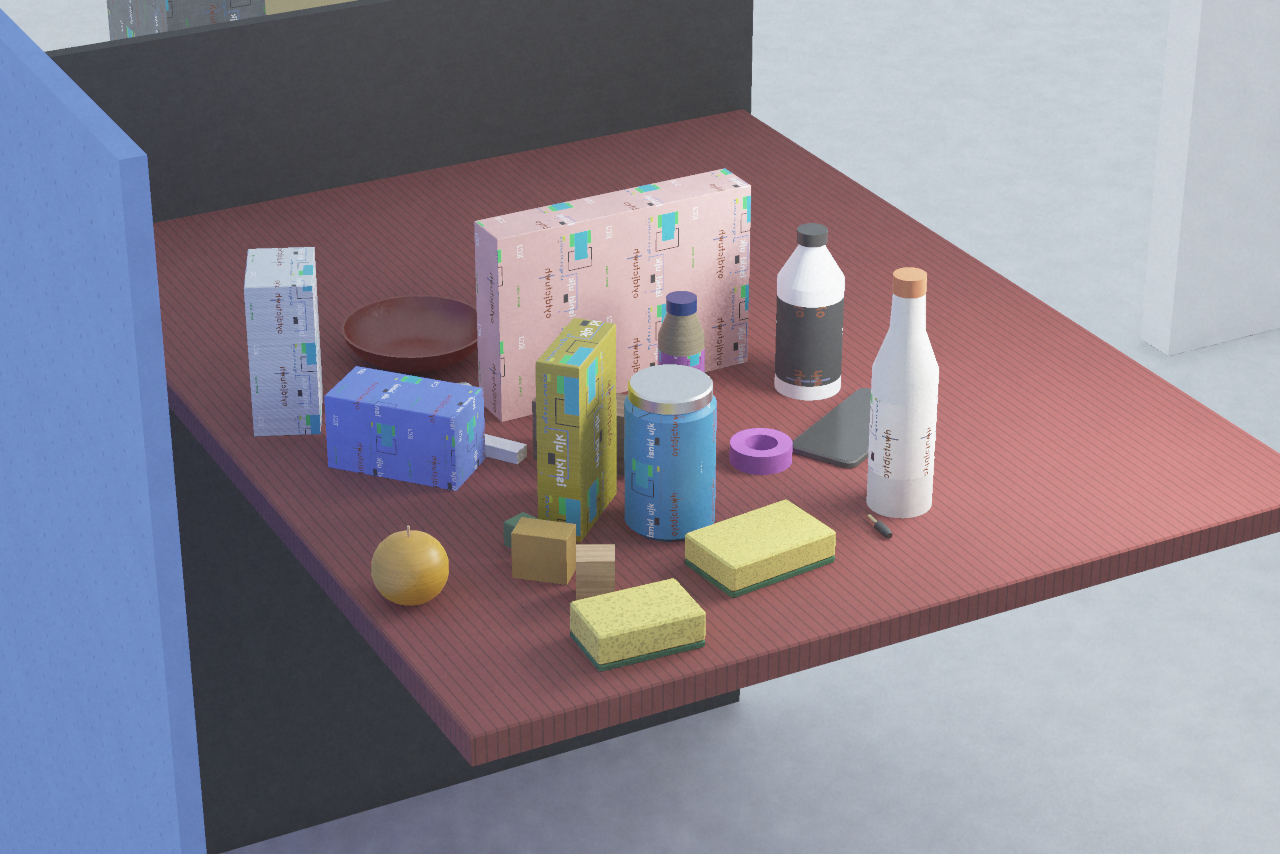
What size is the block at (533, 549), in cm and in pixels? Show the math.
Physical size: about 5.6 cm
Endpoints: (511, 546), (575, 555)
Apparent size = sqrt((575 - 511)^2 + (555 - 546)^2) = 65 px
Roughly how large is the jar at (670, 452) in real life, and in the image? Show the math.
Physical size: about 15.9 cm
Endpoints: (670, 364), (670, 541)
Apparent size = 541 - 364 = 177 px
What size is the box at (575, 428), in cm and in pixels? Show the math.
Physical size: about 20.0 cm
Endpoints: (575, 318), (576, 541)
Apparent size = sqrt((576 - 575)^2 + (541 - 318)^2) = 223 px
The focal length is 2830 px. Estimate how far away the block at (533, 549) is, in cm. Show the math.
Distance from the camera = focal length * physical size / apparent size = 2830 * 5.6 / 65 = 243.8 cm
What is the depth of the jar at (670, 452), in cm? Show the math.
Distance from the camera = focal length * physical size / apparent size = 2830 * 15.9 / 177 = 254.2 cm
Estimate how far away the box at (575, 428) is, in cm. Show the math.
Distance from the camera = focal length * physical size / apparent size = 2830 * 20.0 / 223 = 253.8 cm
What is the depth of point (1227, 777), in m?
3.757
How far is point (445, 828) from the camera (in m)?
3.654
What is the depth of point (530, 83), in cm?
335.4
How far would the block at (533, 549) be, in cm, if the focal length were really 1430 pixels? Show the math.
Distance from the camera = focal length * physical size / apparent size = 1430 * 5.6 / 65 = 123.2 cm
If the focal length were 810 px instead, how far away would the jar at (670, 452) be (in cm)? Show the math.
Distance from the camera = focal length * physical size / apparent size = 810 * 15.9 / 177 = 72.8 cm
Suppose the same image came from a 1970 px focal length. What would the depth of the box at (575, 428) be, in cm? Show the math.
Distance from the camera = focal length * physical size / apparent size = 1970 * 20.0 / 223 = 176.7 cm
